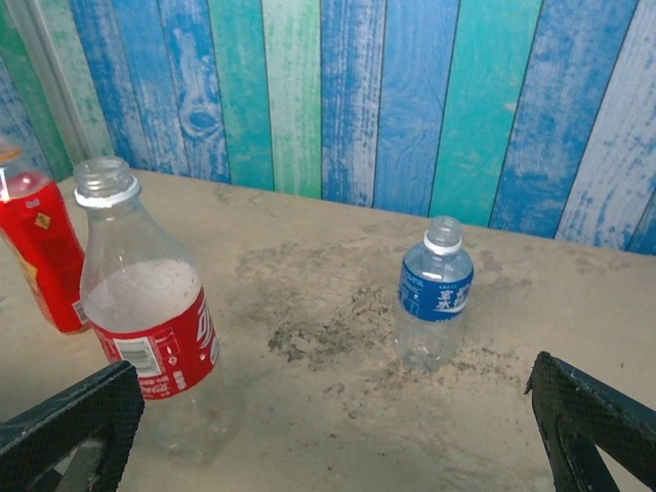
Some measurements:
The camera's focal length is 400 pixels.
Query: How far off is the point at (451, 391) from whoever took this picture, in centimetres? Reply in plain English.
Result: The depth of the point at (451, 391) is 38.6 cm.
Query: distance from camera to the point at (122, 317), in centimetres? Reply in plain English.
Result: The depth of the point at (122, 317) is 22.8 cm.
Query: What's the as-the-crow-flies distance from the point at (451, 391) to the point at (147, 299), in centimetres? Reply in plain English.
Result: In the real scene, the point at (451, 391) and the point at (147, 299) are separated by 29.3 cm, point to point.
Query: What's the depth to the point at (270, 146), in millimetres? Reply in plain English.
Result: Relative to the camera, the point at (270, 146) sits at a depth of 710 mm.
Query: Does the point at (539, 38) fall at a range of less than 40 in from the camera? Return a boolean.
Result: true
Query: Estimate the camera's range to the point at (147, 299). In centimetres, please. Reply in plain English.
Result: The camera is separated from the point at (147, 299) by 23.1 cm.
